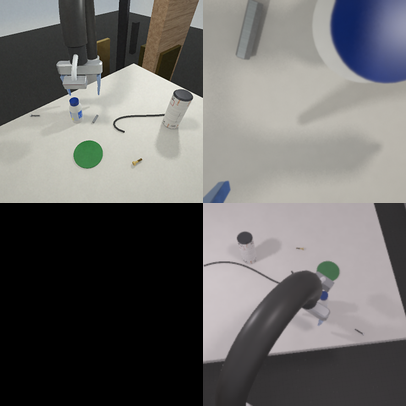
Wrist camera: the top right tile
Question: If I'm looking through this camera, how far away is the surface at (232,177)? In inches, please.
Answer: 7.3in.

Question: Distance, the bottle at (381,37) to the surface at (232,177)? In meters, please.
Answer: 0.170m.

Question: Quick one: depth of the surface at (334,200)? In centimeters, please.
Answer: 18.3cm.

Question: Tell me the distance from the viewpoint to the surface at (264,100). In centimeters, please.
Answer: 16.2cm.

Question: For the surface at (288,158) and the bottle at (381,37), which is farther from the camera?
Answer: The surface at (288,158).

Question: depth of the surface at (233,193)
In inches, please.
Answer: 7.4in.

